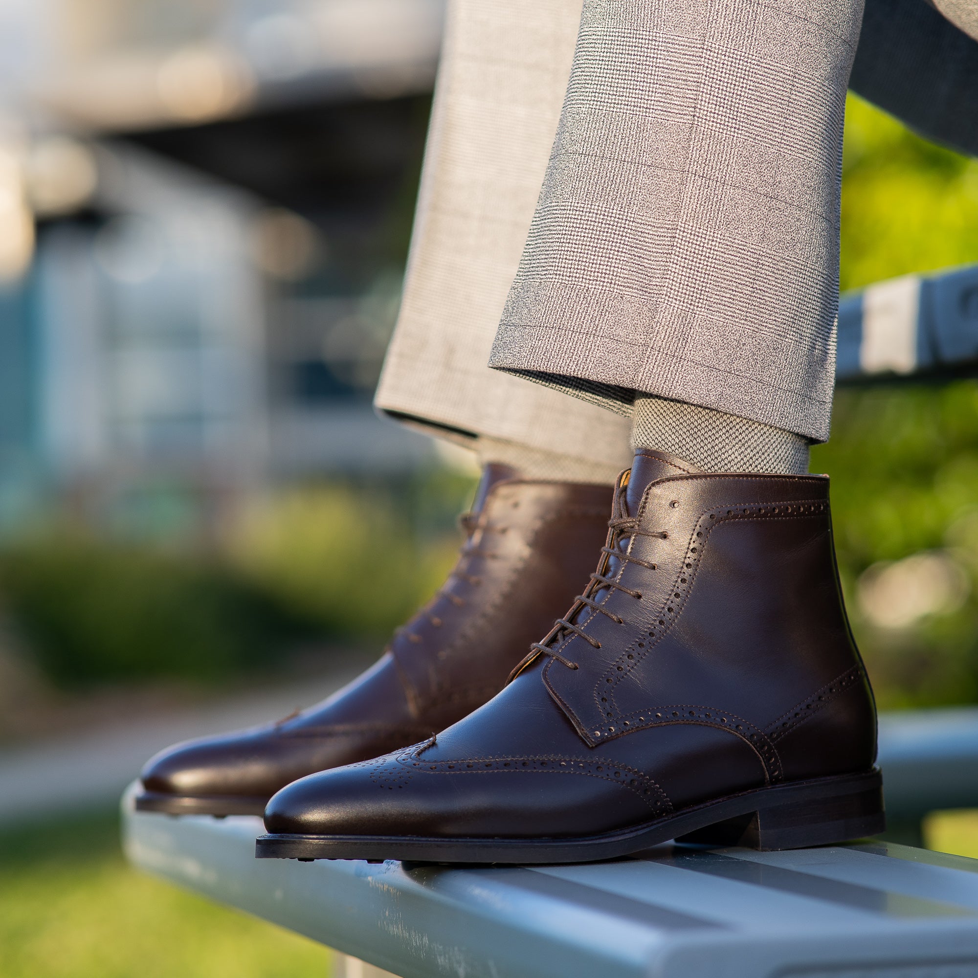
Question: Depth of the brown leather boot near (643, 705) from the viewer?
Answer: 33.7 inches.

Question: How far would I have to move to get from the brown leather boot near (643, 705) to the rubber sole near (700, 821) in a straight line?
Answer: 2.4 inches.

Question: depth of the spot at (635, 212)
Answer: 33.2 inches.

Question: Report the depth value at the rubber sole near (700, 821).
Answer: 33.7 inches.

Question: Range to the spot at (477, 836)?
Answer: 32.2 inches.

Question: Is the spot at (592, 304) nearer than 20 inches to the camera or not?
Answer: No.

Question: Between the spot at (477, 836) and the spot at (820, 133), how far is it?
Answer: 14.4 inches.

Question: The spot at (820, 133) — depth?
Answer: 33.9 inches.

